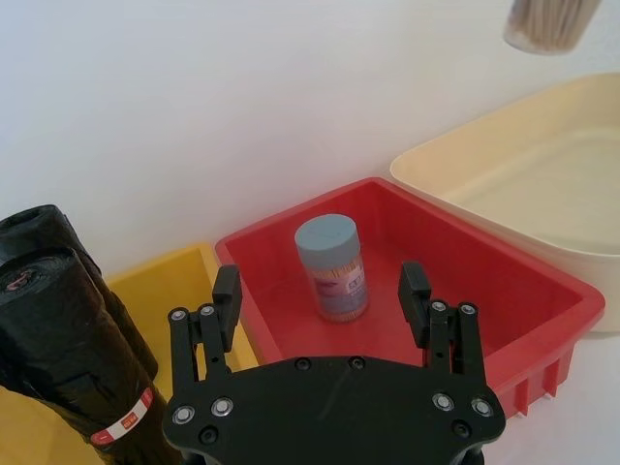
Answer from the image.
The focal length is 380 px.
1. Checking: how far is the spot at pixel (234, 273) from my camera right now? (in cm) Return JSON.
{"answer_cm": 16.4}
2. I need the actual distance from the spot at pixel (433, 319) to the spot at pixel (148, 440), not the on-screen one. (in cm) Return JSON.
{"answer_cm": 18.0}
3. Distance to the spot at pixel (230, 148) exceeds distance to the blue-lidded jar at (331, 267) by how much? (in cm) Return JSON.
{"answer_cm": 7.0}
4. How much distance lies between the spot at pixel (459, 357) and the garbage bag at (73, 350), point to point? (in cm) Return JSON.
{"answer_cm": 16.9}
